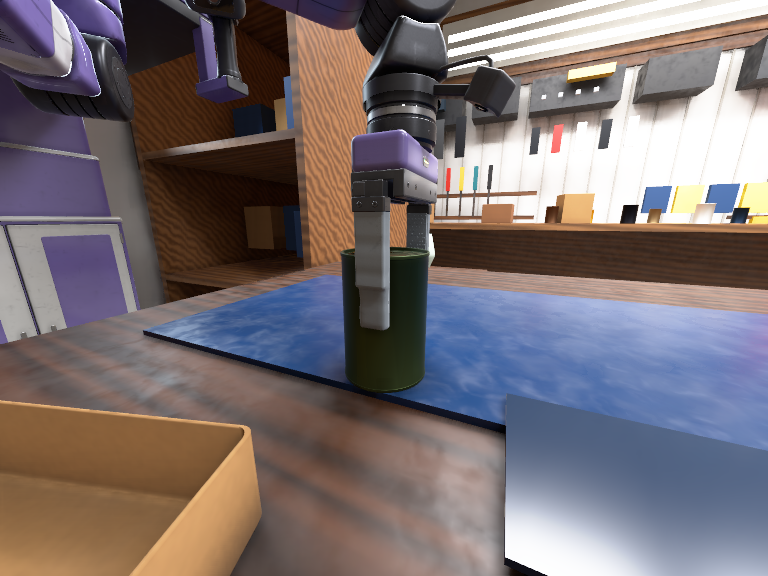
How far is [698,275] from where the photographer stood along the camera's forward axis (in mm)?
2280

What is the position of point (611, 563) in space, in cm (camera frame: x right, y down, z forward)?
(10.6, 12.9, 12.9)

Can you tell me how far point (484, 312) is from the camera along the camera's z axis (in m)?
0.492

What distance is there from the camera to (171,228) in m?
1.425

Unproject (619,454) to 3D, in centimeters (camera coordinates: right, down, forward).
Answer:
(16.1, 11.4, 18.9)

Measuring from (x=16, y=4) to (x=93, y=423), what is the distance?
0.406 metres

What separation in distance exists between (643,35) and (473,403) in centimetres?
383.4

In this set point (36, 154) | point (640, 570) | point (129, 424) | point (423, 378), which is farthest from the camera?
point (36, 154)

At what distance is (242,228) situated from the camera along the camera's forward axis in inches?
71.15

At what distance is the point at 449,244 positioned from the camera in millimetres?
3024

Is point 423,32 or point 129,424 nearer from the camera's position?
point 129,424

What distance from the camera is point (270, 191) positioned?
1.989 metres

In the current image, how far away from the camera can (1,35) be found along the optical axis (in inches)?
11.44

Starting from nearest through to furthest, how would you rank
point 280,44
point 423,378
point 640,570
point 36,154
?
point 640,570 < point 423,378 < point 36,154 < point 280,44

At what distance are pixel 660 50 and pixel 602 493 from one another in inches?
151.89

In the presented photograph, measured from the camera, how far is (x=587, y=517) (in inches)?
5.88

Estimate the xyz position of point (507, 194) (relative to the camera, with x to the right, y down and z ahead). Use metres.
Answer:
(1.243, -0.941, 2.791)

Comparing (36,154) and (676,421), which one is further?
(36,154)

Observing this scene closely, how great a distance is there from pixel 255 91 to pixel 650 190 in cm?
317.9

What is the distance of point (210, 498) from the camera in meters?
0.118

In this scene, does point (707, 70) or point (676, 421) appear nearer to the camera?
point (676, 421)

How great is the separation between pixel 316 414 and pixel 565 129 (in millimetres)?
3525

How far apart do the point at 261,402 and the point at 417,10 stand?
1.145 feet
